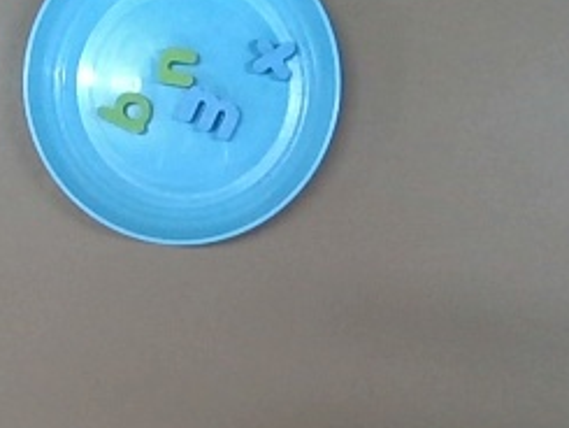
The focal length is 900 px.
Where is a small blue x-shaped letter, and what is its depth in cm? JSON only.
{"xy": [270, 54], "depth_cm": 57.7}
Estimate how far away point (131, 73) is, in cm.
58.1
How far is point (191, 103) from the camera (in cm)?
58.3
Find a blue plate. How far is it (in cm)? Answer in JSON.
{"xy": [184, 61], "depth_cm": 58.0}
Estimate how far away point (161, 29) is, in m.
0.58
